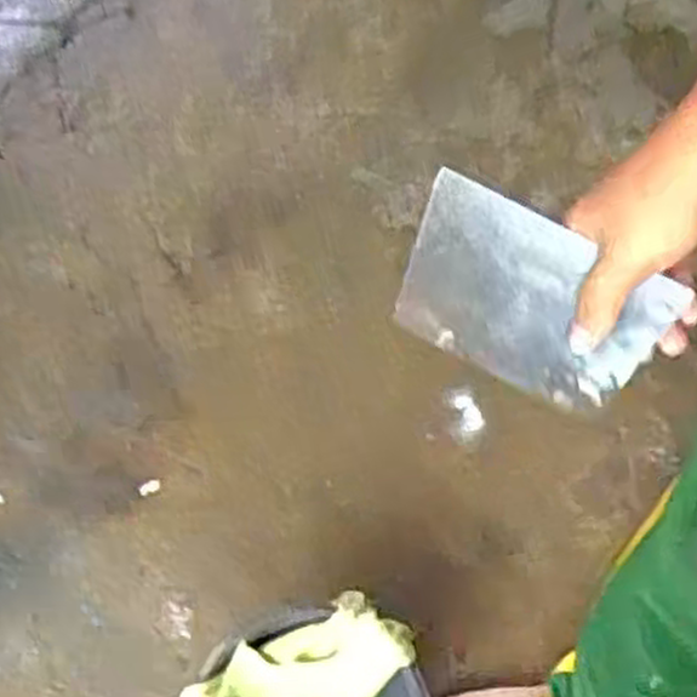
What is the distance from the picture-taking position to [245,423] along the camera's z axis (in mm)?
1382

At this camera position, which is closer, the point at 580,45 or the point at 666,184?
the point at 666,184

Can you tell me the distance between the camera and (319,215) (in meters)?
1.459

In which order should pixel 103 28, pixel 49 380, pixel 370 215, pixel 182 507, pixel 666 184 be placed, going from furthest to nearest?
pixel 103 28
pixel 370 215
pixel 49 380
pixel 182 507
pixel 666 184

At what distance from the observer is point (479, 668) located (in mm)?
1101

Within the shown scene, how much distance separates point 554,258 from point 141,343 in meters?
0.938

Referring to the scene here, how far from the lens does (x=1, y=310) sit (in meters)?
1.404

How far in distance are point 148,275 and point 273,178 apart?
0.235 metres

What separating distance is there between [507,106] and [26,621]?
1.085 metres

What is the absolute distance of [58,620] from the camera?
3.819ft

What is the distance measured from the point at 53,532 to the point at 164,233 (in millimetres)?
464

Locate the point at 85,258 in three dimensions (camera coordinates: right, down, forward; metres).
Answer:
(-0.390, -0.132, 1.437)

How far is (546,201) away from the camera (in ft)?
5.111

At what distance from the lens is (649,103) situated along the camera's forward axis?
1573 mm

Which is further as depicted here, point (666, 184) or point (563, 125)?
point (563, 125)

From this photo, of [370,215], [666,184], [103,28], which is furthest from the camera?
[103,28]

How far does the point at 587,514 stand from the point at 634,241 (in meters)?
0.848

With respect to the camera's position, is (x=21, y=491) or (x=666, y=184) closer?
(x=666, y=184)

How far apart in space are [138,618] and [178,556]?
0.088 metres

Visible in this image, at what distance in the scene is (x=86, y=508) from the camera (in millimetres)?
1225

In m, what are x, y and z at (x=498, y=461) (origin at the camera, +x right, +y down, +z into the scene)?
(0.199, 0.150, 1.280)

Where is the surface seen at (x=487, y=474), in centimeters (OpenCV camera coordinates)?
(18.5, 16.8, 128.3)

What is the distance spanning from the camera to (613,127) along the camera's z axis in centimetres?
157.2
